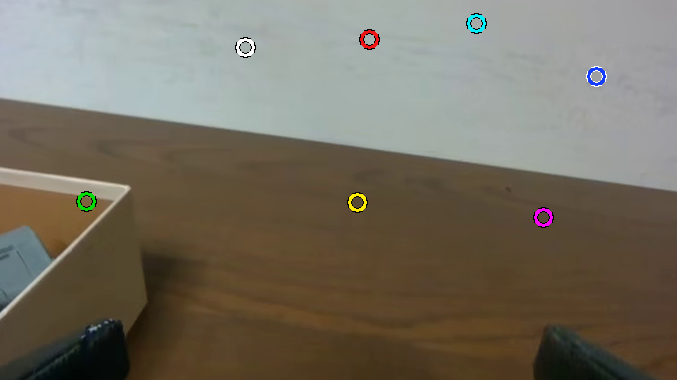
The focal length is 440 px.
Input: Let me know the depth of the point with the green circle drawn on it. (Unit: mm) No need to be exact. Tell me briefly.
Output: Close to 262 millimetres.
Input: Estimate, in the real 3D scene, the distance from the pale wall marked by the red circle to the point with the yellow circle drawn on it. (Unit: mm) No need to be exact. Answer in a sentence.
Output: It's about 209 millimetres.
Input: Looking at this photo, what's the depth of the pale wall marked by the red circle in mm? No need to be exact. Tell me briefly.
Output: 543 millimetres from the camera.
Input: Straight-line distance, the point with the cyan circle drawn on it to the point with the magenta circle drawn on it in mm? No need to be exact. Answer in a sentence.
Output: The distance is about 244 millimetres.
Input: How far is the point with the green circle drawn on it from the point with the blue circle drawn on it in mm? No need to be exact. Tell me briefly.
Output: Just about 579 millimetres.
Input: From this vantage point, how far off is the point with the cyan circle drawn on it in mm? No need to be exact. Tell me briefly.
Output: Roughly 529 millimetres.
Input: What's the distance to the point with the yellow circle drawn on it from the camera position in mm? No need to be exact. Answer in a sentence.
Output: It's roughly 489 millimetres from the lens.
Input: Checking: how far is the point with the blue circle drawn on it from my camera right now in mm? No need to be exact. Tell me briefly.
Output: Looks like 552 millimetres.
